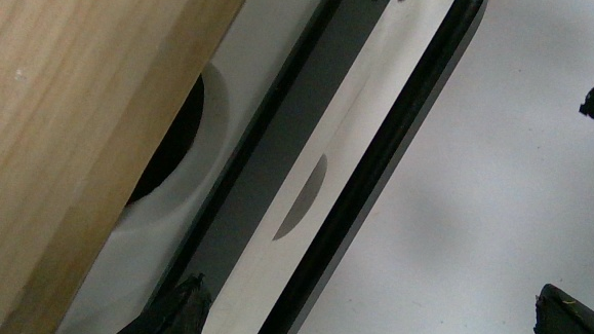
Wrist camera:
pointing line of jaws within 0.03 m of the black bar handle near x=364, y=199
Yes.
